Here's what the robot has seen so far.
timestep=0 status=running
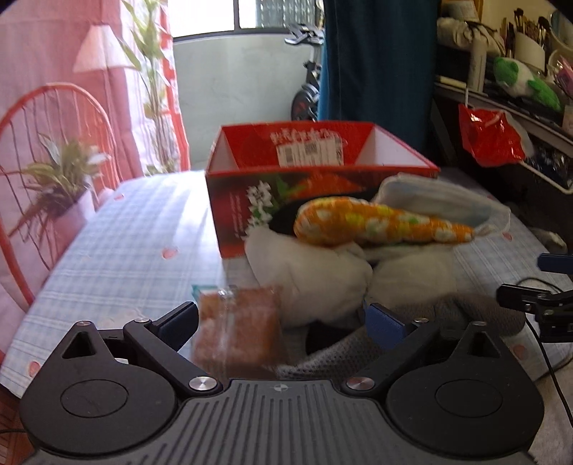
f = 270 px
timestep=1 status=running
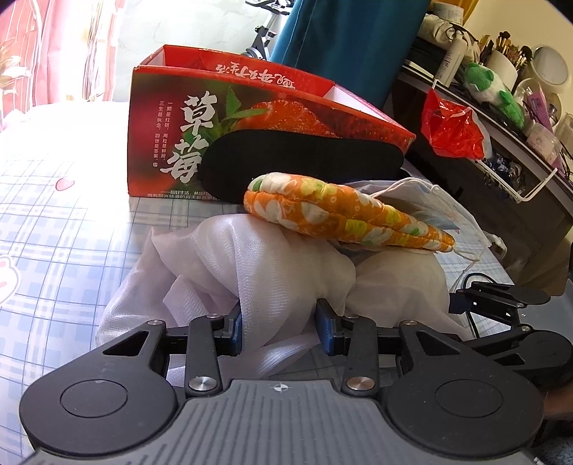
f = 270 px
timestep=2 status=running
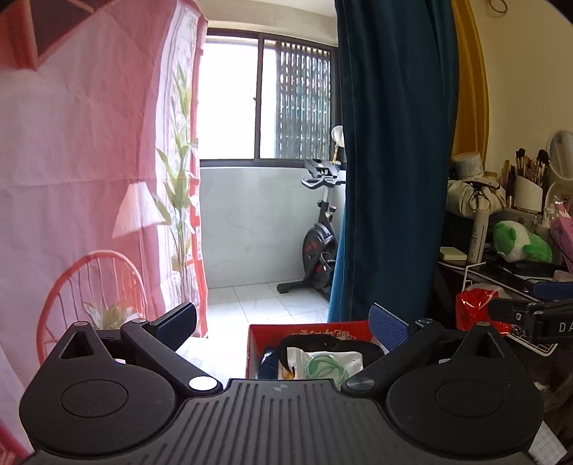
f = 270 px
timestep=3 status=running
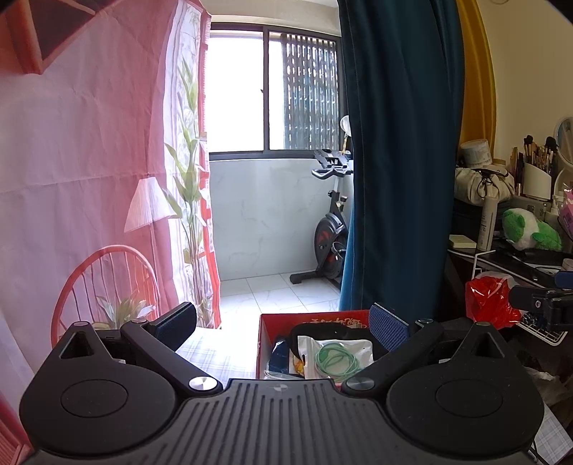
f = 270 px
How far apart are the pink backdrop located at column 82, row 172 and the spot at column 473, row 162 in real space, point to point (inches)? Around 42 in
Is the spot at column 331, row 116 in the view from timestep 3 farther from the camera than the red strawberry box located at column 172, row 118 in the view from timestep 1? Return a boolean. True
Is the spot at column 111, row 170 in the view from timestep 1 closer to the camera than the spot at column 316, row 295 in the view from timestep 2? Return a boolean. True
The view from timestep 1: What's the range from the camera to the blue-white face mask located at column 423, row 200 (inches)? Around 6 in
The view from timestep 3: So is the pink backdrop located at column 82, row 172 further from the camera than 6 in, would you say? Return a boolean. True
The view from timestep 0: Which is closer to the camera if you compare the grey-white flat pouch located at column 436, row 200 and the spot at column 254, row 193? The grey-white flat pouch located at column 436, row 200
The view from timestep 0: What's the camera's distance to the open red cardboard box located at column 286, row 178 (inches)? Around 12 in
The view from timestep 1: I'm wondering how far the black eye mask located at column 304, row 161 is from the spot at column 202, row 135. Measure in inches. Around 4 in
